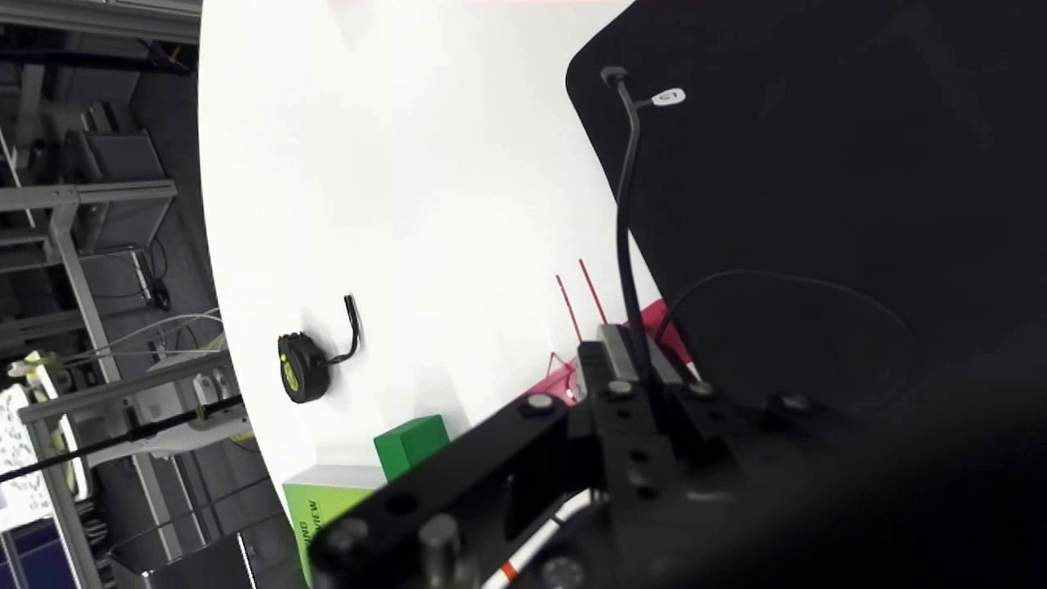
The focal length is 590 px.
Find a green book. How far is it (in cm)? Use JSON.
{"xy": [325, 489], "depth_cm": 71.2}
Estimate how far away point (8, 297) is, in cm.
441.4
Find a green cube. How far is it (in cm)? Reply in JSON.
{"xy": [412, 440], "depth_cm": 56.7}
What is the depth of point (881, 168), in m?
0.29
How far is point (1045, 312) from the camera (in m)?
0.26
